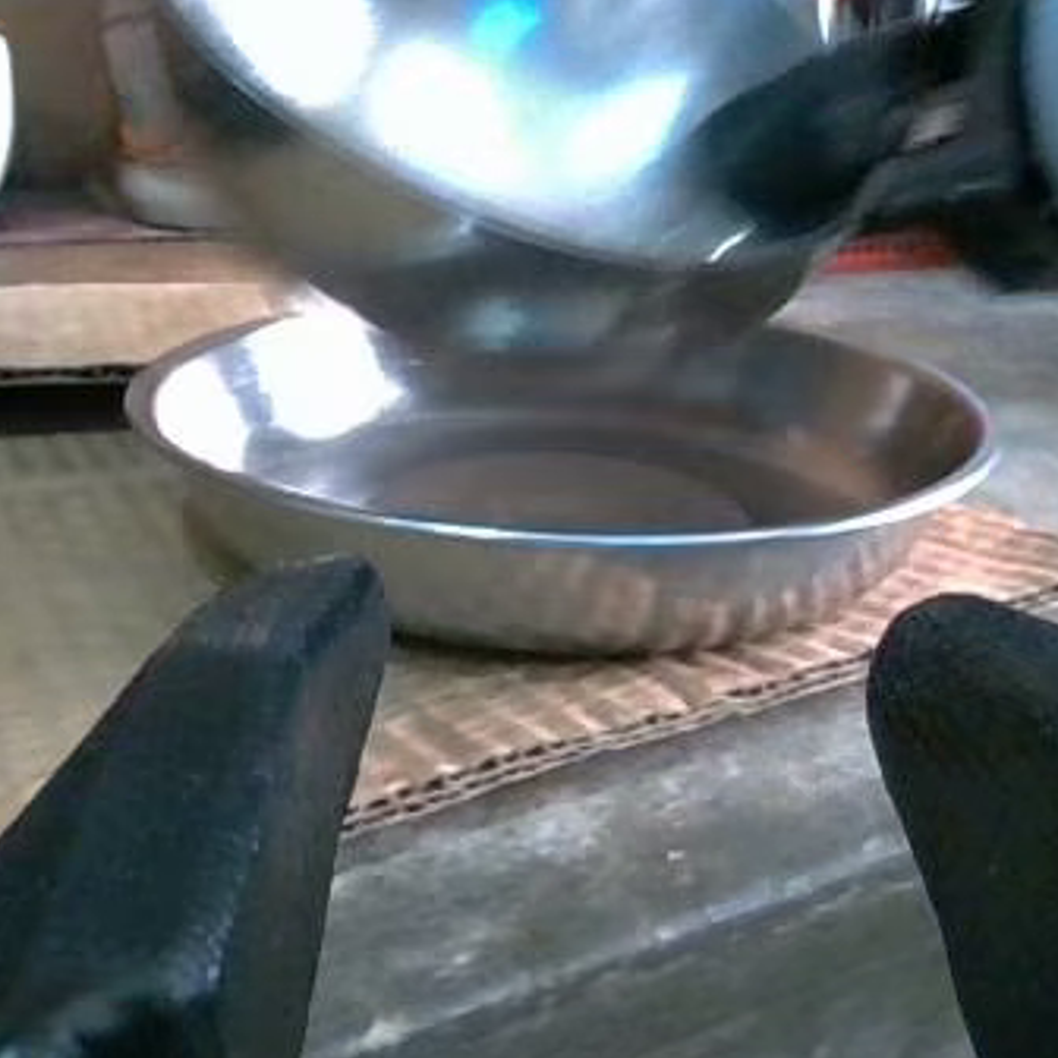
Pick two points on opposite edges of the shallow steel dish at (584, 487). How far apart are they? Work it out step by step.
Real size ~ 12.2 cm
Edge pixels: (191, 473), (952, 501)
Size in pixels = sqrt((952 - 191)**2 + (501 - 473)**2) = 762 px
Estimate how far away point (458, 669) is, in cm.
20.1
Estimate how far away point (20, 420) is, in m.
0.303
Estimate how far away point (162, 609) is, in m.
0.218
